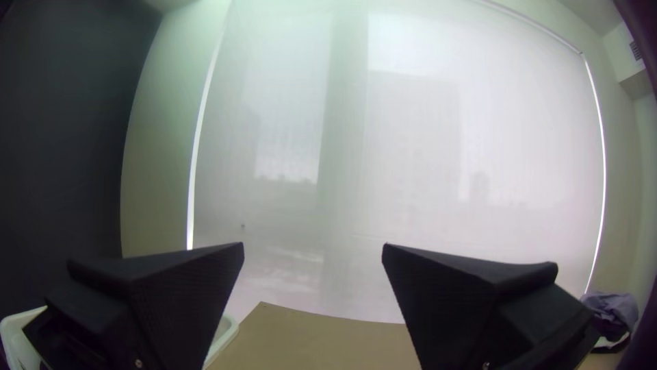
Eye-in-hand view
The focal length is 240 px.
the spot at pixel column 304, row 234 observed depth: 0.715 m.
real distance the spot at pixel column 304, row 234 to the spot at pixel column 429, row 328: 0.659 m.
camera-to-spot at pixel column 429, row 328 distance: 0.065 m.
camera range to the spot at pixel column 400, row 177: 0.661 m.
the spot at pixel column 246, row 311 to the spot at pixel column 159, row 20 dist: 1.578 m.
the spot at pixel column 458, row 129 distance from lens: 0.624 m.
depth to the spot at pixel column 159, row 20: 0.887 m.
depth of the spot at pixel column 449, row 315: 0.056 m.
